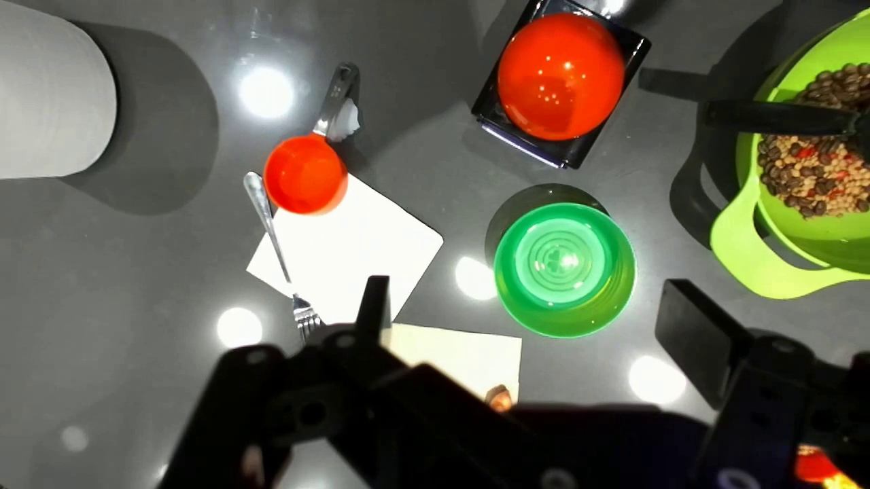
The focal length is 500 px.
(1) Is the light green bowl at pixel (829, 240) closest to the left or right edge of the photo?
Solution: Right.
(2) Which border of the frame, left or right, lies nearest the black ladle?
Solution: Right.
